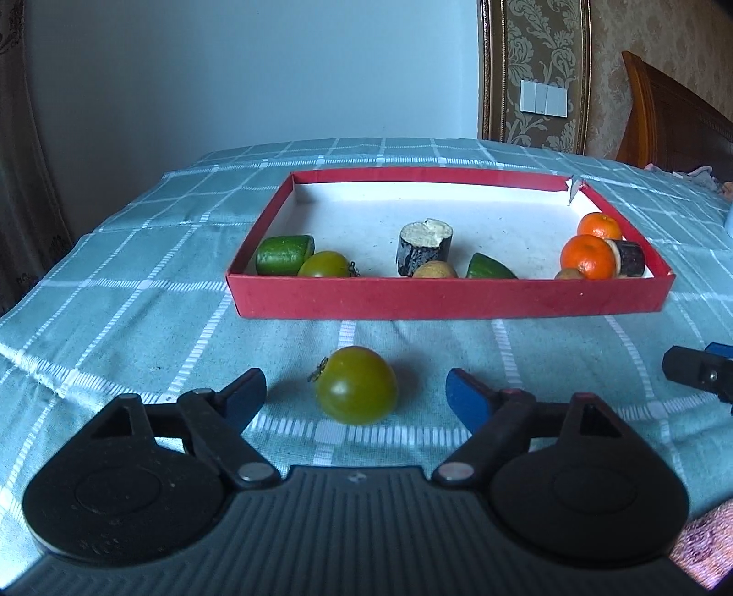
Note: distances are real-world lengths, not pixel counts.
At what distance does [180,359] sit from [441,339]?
15.5cm

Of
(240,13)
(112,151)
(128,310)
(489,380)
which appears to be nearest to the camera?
(489,380)

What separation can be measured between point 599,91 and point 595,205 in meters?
0.929

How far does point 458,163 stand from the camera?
0.460 meters

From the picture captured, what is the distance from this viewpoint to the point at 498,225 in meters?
0.291

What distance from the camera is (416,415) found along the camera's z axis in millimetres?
149

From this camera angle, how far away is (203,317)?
0.701ft

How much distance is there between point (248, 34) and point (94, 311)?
74.6 centimetres

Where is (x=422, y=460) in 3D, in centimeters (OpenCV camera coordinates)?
(2.8, 7.2, 13.1)

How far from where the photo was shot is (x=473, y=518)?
0.047 meters

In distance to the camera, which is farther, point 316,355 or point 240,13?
point 240,13

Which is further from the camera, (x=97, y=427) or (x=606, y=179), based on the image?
(x=606, y=179)

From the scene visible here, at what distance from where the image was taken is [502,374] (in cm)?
16.3

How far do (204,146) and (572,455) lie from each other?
921 mm

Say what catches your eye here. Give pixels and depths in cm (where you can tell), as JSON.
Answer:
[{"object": "red tray", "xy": [449, 298], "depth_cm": 18.6}, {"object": "green tomato", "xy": [356, 385], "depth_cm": 13.2}, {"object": "wooden headboard", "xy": [674, 119]}]

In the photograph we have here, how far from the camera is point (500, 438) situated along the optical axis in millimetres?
71

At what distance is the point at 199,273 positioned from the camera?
25.9 cm

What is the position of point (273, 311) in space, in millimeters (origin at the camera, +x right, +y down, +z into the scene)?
(-50, 12, 202)
